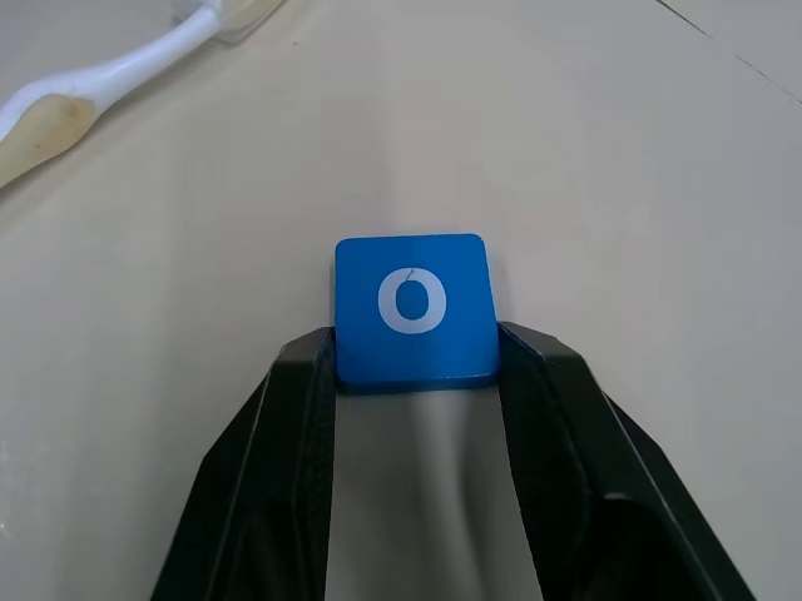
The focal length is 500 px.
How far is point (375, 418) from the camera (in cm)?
10.0
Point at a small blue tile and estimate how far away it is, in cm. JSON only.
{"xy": [412, 307], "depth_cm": 9.7}
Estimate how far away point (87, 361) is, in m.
0.10
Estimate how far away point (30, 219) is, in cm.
11.8
